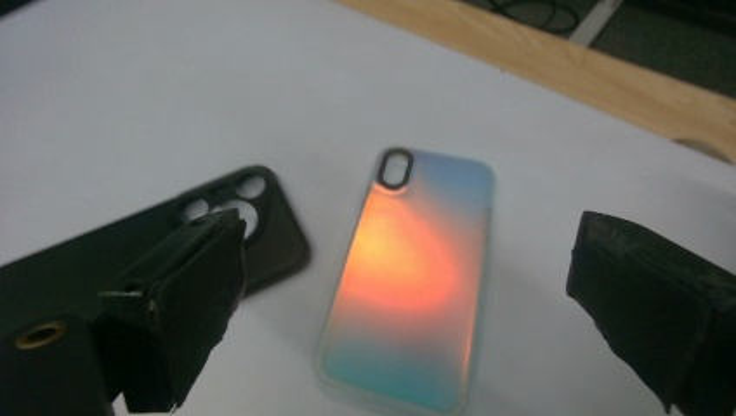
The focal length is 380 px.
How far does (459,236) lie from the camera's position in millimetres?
218

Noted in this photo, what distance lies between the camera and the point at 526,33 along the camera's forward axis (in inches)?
13.75

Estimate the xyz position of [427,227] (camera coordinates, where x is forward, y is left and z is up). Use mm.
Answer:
(221, -35, -12)

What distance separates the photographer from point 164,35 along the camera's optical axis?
0.323 meters

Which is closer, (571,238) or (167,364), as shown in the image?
(167,364)

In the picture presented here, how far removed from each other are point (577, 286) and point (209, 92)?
281mm

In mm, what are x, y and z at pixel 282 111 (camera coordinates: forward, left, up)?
(273, 62, 69)

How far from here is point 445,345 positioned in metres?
0.188

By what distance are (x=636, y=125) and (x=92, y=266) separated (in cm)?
37.8

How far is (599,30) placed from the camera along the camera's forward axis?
1293 millimetres

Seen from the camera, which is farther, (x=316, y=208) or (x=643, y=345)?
(x=316, y=208)

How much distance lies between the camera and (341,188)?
23.8 cm

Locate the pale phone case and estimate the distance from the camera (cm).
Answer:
(408,278), 20.6 cm

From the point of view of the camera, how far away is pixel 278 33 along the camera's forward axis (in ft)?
1.053

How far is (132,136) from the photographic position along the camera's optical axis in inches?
10.37

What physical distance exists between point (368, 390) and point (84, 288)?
15.6cm

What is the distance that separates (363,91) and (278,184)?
0.346 ft

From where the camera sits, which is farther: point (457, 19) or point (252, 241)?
point (457, 19)
